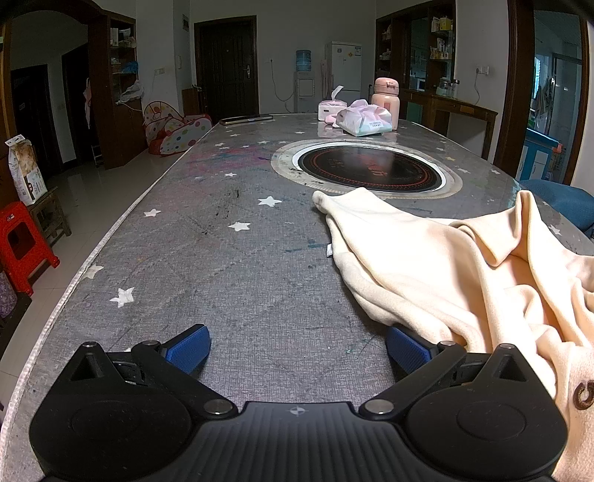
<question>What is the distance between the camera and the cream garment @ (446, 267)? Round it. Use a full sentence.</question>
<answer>The camera sees the cream garment @ (446, 267) at a depth of 8 inches.</answer>
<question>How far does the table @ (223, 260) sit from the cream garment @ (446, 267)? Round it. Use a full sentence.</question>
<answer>The straight-line distance between the cream garment @ (446, 267) and the table @ (223, 260) is 7 inches.</answer>
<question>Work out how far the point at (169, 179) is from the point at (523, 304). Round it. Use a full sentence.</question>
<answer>A string stretched from the point at (169, 179) to the point at (523, 304) would measure 18 inches.</answer>
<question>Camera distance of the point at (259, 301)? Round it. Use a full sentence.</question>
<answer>The point at (259, 301) is at a depth of 7 inches.</answer>
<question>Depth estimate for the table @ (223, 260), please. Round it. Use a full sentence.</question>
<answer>The picture puts the table @ (223, 260) at a depth of 8 inches.</answer>
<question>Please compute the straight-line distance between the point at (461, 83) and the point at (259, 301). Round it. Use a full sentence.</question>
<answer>Going straight from the point at (461, 83) to the point at (259, 301) covers 123 inches.</answer>
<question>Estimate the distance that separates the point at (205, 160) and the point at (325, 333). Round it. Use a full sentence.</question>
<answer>Going straight from the point at (205, 160) to the point at (325, 333) covers 16 inches.</answer>
